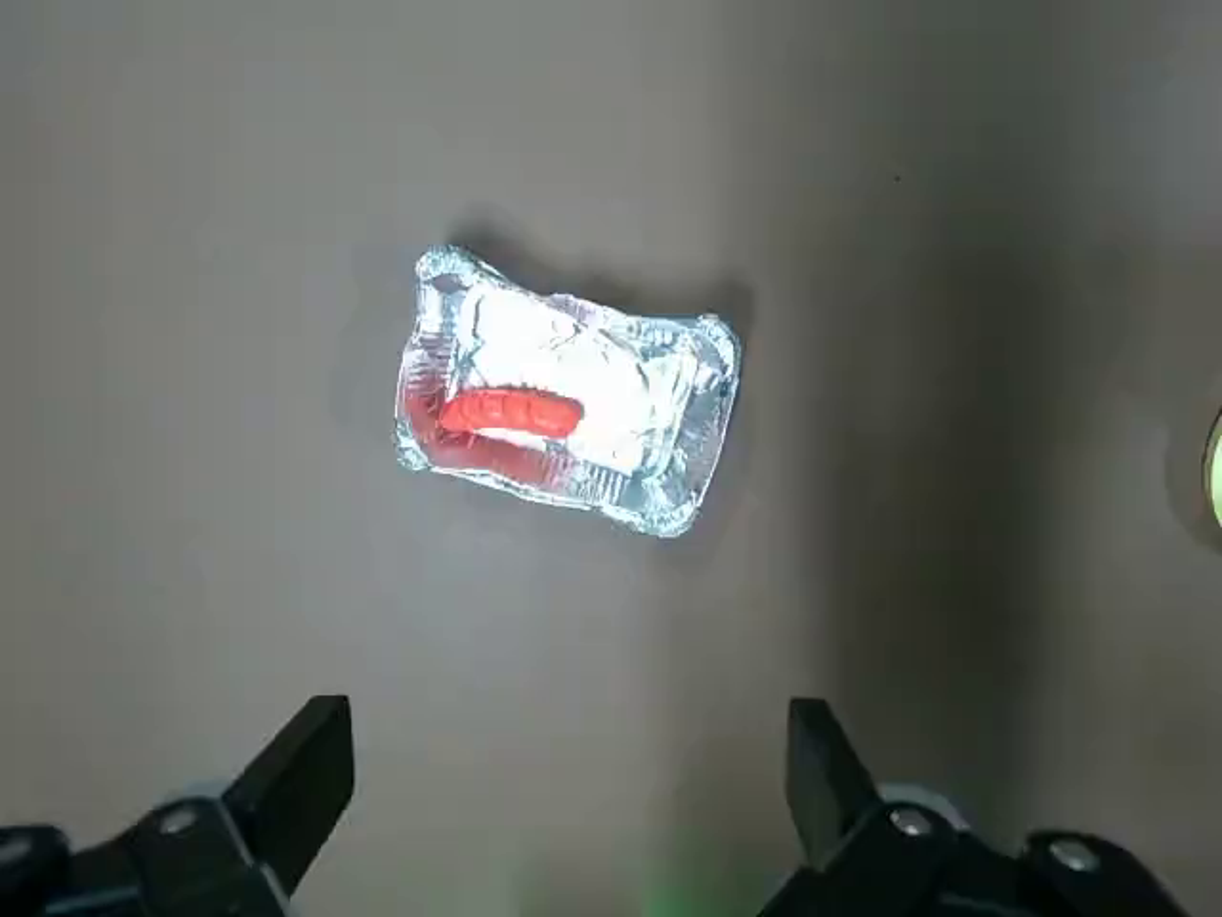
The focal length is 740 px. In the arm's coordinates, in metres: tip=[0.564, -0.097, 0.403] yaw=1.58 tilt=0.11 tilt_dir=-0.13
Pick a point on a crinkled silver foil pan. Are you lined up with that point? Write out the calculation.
Crinkled silver foil pan: at (650, 392)
Spot straight below the gripper: (619, 415)
Offset right in the image ≈ 0.021 m
Offset up in the image ≈ 0.018 m
Image right, in the arm's axes = (cos(yaw), sin(yaw)) = (cos(1.58), sin(1.58)) = (-0.009, 1.000)
Image up, in the arm's axes = (-sin(yaw), cos(yaw)) = (-1.000, -0.009)
Move = offset right × image right + offset up × image up = 0.021 × (-0.009, 1.000) + 0.018 × (-1.000, -0.009) = (-0.018, 0.021) m
Target = tip + move = (0.564, -0.097) + (-0.018, 0.021) = (0.546, -0.076) m
Distance to move = √((-0.018)² + 0.021²) = 0.028 m
Lined up (within 0.02 m)? 0.028 ≥ 0.02, so no
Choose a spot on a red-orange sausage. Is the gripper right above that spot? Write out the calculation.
Red-orange sausage: at (493, 413)
Spot straight below the gripper: (619, 415)
Offset right in the image ≈ -0.091 m
Offset up in the image ≈ 0.002 m
Image right, in the arm's axes = (cos(yaw), sin(yaw)) = (cos(1.58), sin(1.58)) = (-0.009, 1.000)
Image up, in the arm's axes = (-sin(yaw), cos(yaw)) = (-1.000, -0.009)
Move = offset right × image right + offset up × image up = -0.091 × (-0.009, 1.000) + 0.002 × (-1.000, -0.009) = (-0.001, -0.091) m
Target = tip + move = (0.564, -0.097) + (-0.001, -0.091) = (0.563, -0.188) m
Distance to move = √((-0.001)² + (-0.091)²) = 0.091 m
Lined up (within 0.02 m)? 0.091 ≥ 0.02, so no
